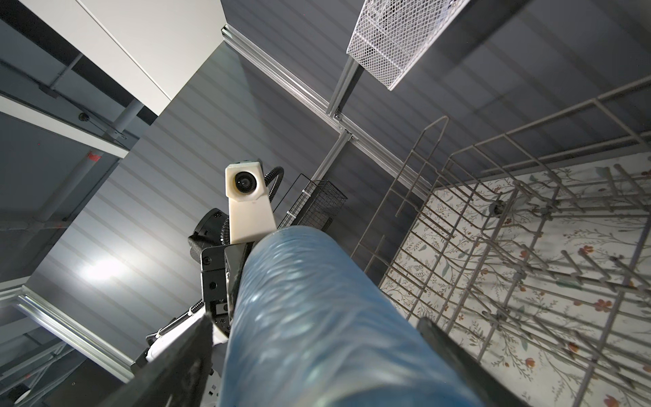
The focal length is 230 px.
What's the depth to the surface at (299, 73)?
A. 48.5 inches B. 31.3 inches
B
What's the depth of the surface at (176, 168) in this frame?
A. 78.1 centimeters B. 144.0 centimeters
A
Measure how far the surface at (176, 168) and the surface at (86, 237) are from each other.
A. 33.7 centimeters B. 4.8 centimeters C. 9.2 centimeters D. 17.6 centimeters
A
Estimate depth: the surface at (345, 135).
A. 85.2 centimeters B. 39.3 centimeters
A
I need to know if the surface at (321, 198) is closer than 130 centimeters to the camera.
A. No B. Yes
B
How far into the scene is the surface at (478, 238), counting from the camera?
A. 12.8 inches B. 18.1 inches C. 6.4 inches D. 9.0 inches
B
